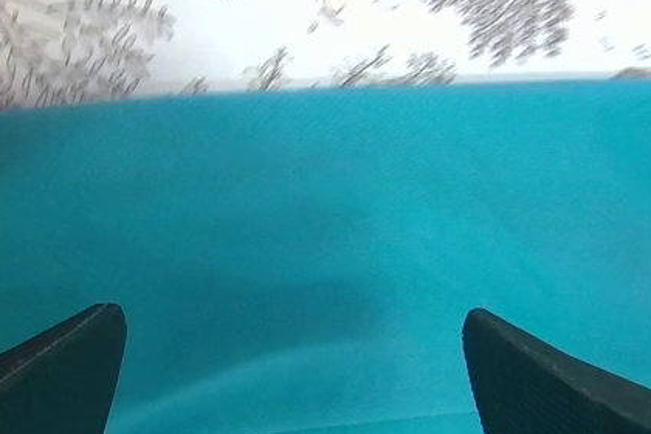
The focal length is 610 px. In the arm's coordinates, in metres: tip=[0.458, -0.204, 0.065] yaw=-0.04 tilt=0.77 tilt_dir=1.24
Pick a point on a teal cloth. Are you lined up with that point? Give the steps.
Teal cloth: pixel (298, 248)
Going straight down, the gripper lands at: (258, 289)
Gap right in the image ≈ 0.013 m
Gap up in the image ≈ 0.013 m
Image right, in the arm's axes = (cos(yaw), sin(yaw)) = (cos(-0.04), sin(-0.04)) = (0.999, -0.040)
Image up, in the arm's axes = (-sin(yaw), cos(yaw)) = (0.040, 0.999)
Move = gap right × image right + gap up × image up = 0.013 × (0.999, -0.040) + 0.013 × (0.040, 0.999) = (0.014, 0.012) m
Target = tip + move = (0.458, -0.204) + (0.014, 0.012) = (0.472, -0.192) m
Length of the move = √(0.014² + 0.012²) = 0.018 m
Lined up (within 0.02 m)? 0.018 < 0.02, so yes
